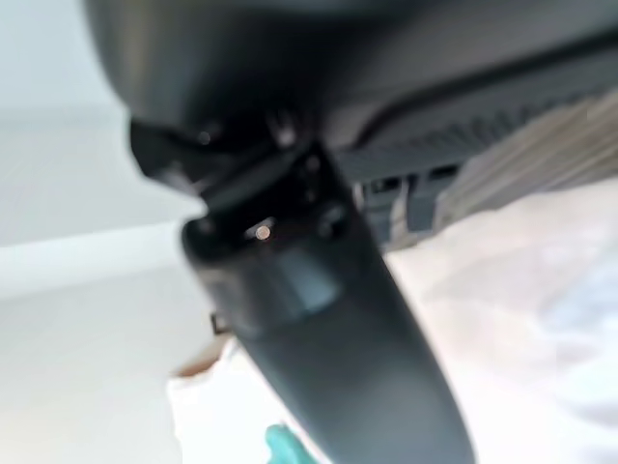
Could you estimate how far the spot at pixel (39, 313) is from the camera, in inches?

54.7

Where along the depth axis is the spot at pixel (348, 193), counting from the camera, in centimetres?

6.2

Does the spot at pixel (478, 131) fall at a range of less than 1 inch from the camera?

No

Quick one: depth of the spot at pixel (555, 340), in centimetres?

16.0

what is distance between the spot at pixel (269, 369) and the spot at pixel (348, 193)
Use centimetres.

4.2

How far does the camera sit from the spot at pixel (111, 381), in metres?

1.403

